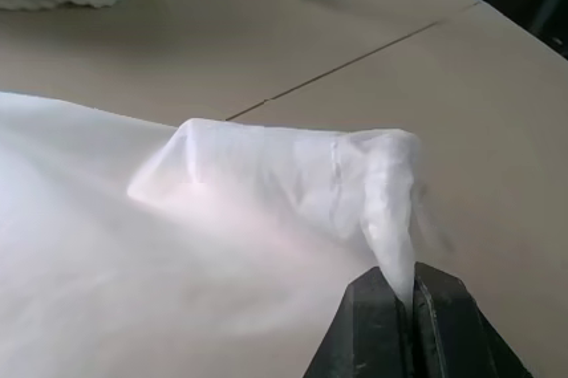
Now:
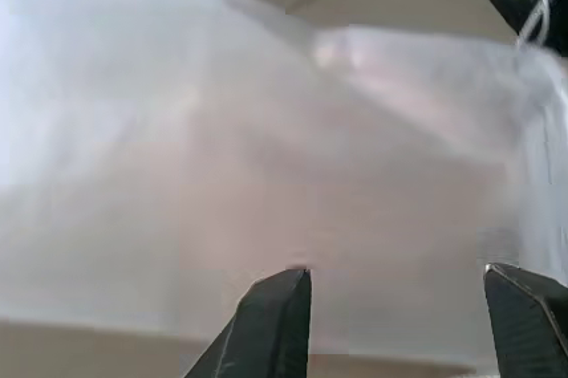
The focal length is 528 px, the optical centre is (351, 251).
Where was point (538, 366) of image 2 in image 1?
on the gripper
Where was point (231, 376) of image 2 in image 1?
on the gripper
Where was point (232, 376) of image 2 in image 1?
on the gripper
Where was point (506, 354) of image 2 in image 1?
on the gripper
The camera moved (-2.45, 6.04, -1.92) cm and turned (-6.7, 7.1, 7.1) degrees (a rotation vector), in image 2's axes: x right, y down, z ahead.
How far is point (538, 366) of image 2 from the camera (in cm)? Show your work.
Same point in image 1: it moves with the camera, so can't triangulate
Depth ≈ 7.4 cm
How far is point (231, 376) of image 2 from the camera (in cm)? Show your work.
Same point in image 1: it moves with the camera, so can't triangulate
Depth ≈ 6.5 cm
